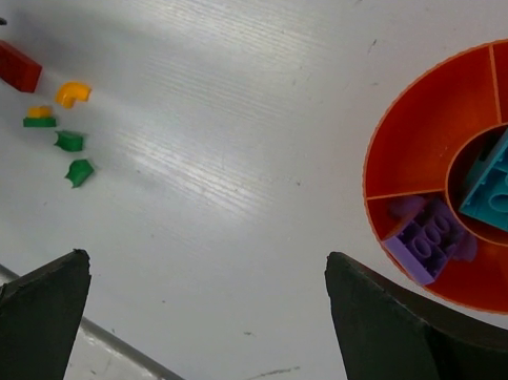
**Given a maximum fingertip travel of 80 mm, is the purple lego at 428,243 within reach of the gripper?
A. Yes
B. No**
B

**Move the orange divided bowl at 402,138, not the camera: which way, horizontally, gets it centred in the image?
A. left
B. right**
A

